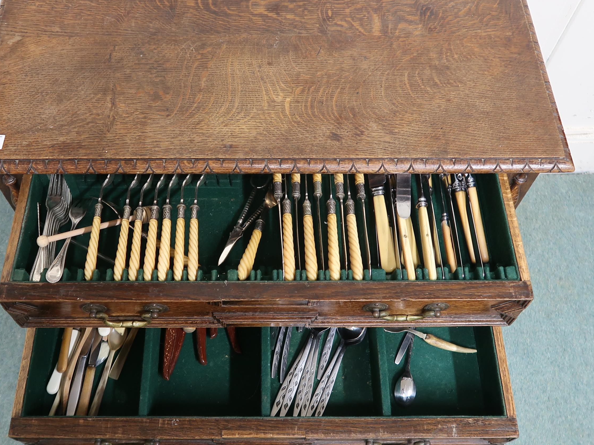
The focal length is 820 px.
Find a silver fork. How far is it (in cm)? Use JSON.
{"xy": [50, 206], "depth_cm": 107.4}
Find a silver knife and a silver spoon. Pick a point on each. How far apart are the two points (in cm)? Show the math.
Silver knife: at (79, 374), depth ≈ 115.3 cm
Silver spoon: at (334, 368), depth ≈ 117.5 cm
Difference in the image plane ≈ 36.0 cm
Depth difference = 117.5 - 115.3 = 2.2 cm
Distance = √(difference in the image plane² + depth difference²) = √(36.0² + 2.2²) = 36.1 cm
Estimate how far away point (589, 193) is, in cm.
152.3
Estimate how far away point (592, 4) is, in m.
1.27
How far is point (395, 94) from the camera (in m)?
0.96
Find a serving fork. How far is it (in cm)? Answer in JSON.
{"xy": [51, 222], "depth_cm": 107.0}
